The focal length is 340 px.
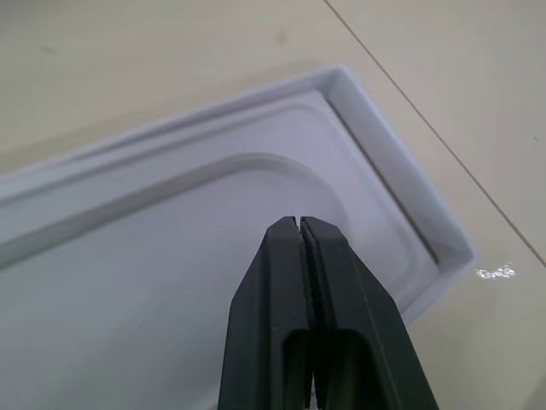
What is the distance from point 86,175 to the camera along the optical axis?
0.11 meters

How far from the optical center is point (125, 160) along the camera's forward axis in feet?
0.37

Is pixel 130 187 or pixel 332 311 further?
pixel 130 187

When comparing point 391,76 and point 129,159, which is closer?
point 129,159

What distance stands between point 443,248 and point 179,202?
4.18 inches

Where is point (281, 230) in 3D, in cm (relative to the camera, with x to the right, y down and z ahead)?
(0.3, 0.6, 8.3)

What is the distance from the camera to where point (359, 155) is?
0.15 metres

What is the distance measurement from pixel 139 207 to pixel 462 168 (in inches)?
5.89

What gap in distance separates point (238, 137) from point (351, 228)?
5.4cm

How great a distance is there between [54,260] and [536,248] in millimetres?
198

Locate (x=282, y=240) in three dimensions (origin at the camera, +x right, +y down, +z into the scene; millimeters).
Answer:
(3, 8, 76)

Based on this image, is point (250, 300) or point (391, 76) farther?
point (391, 76)

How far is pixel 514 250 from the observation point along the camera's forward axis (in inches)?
5.95

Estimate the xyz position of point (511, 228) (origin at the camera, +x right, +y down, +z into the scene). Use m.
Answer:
(0.116, 0.011, 0.158)

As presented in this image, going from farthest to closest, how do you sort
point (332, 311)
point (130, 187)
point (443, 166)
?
point (443, 166) > point (130, 187) > point (332, 311)

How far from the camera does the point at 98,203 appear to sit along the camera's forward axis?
10.4 centimetres

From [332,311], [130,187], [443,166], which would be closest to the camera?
[332,311]

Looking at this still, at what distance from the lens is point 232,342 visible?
0.205ft

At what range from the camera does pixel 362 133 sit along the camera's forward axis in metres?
0.15

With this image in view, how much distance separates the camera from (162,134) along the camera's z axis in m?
0.12

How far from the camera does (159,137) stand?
4.77 inches
